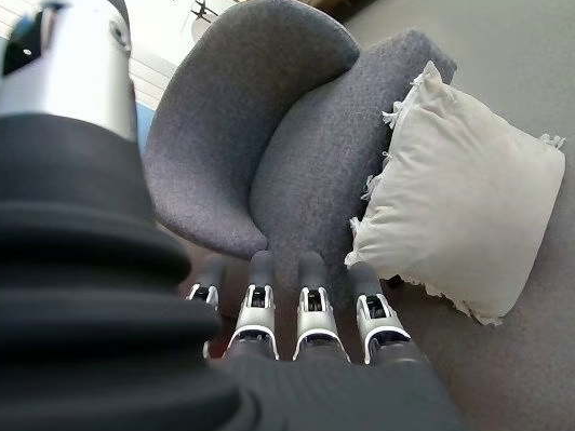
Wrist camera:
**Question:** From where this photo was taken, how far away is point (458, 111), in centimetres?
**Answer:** 54.2 centimetres

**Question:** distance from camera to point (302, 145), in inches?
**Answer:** 31.3 inches

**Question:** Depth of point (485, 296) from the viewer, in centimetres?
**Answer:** 62.5 centimetres

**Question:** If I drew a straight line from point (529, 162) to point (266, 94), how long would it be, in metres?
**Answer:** 0.692 metres

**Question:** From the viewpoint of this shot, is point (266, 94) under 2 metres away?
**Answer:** yes

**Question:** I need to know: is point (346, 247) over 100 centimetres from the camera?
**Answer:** no

